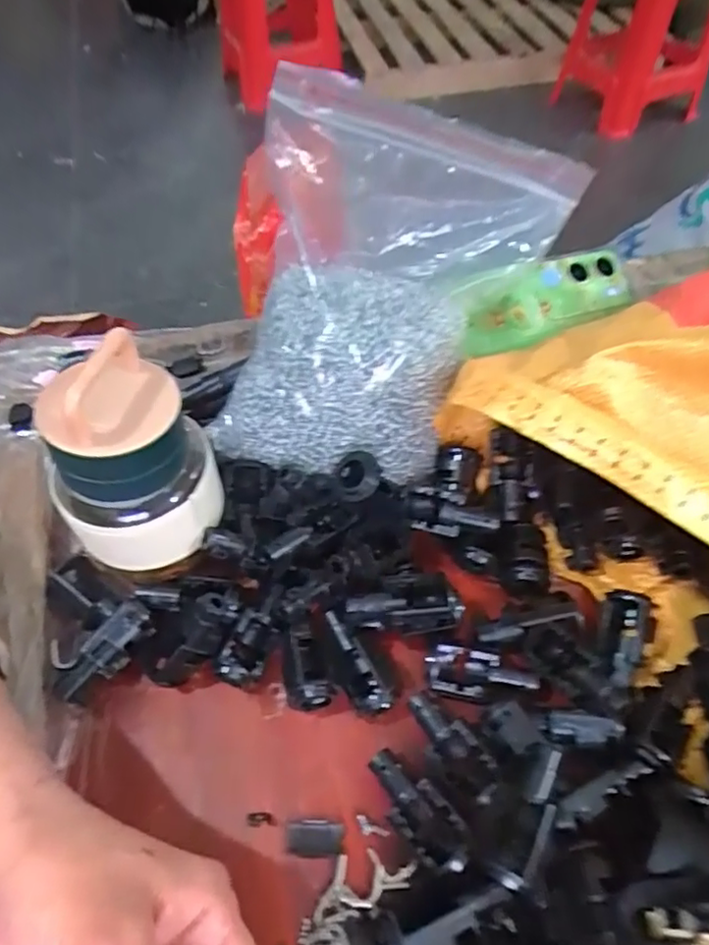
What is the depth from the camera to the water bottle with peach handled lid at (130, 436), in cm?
28.7
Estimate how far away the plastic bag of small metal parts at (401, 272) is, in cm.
31.8
